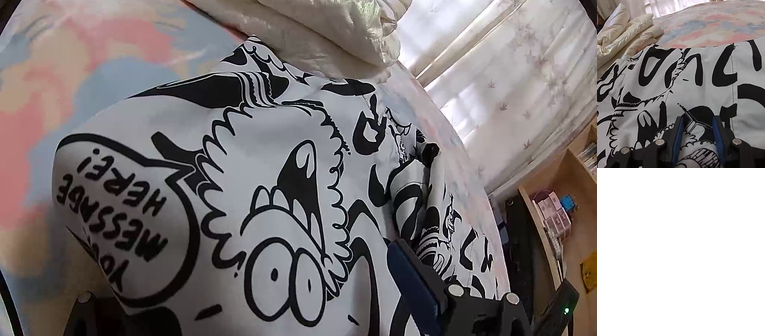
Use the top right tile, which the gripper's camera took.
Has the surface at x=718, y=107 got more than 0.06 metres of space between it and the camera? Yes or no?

yes

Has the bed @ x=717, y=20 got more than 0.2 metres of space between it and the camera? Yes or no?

yes

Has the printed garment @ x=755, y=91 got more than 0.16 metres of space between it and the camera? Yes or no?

no

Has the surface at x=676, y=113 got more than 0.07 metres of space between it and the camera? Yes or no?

yes

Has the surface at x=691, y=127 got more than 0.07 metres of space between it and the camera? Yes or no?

yes

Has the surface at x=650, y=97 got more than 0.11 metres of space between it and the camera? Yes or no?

yes

